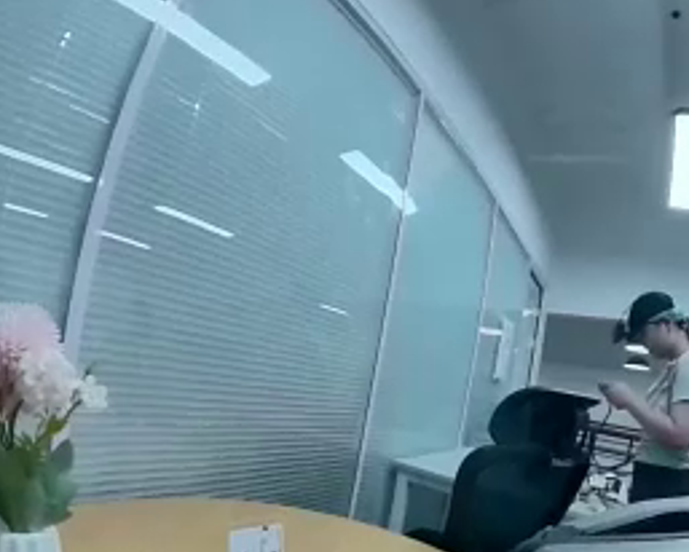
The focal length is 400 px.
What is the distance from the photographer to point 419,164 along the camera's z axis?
1892mm

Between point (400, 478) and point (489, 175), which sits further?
point (489, 175)

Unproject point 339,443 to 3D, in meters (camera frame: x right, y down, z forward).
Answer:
(-0.021, 0.615, 1.404)

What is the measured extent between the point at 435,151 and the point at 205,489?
1806 mm

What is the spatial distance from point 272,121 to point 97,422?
911mm

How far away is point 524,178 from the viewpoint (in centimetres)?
339.3

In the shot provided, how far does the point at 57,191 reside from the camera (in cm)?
71.7

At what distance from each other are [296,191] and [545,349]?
12.474 ft

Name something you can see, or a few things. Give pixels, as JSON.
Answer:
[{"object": "person", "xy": [671, 411]}]

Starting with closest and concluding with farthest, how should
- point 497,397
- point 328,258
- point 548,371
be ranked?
point 328,258, point 497,397, point 548,371

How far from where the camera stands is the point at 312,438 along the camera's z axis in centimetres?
128.3

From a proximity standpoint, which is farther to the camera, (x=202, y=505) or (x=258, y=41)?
(x=258, y=41)

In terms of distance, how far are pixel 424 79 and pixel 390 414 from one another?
1582 mm

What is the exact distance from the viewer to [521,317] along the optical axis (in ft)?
11.50

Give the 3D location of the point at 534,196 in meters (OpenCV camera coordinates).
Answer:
(1.766, -0.800, 3.704)

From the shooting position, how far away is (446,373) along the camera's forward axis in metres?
2.17

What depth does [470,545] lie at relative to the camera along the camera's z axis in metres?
0.79

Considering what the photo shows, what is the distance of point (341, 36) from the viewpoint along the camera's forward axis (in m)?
1.46
